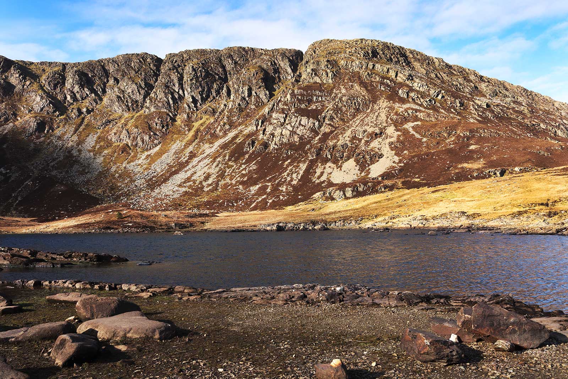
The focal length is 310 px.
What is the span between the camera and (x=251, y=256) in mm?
62469

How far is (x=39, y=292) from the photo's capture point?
38.6 m

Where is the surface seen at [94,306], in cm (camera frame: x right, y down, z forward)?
(-1516, 938, 2512)

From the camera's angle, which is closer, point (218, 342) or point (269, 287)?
point (218, 342)

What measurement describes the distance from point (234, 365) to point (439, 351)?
10.9 meters

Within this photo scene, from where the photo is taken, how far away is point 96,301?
2559 centimetres

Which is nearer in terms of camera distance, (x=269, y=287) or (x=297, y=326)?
(x=297, y=326)

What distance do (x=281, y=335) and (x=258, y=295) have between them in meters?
12.2

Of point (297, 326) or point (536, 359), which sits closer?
point (536, 359)

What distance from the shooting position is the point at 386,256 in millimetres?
54969

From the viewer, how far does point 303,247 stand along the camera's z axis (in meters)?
72.8

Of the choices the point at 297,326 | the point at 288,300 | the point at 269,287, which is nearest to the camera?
the point at 297,326

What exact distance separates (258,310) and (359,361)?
43.5ft

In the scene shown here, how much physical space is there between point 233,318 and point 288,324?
487cm

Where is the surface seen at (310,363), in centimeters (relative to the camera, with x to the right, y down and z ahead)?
(141, 925, 1669)

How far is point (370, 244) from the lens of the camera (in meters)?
70.5

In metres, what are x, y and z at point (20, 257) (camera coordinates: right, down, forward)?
(-50.63, 13.06, 60.19)

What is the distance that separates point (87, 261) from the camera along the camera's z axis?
61.8 m

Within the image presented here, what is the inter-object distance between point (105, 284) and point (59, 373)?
26.5 meters

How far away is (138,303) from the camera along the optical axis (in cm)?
3238

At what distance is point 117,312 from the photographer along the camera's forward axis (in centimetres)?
2531

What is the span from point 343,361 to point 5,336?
22251mm

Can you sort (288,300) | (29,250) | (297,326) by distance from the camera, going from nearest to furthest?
(297,326), (288,300), (29,250)
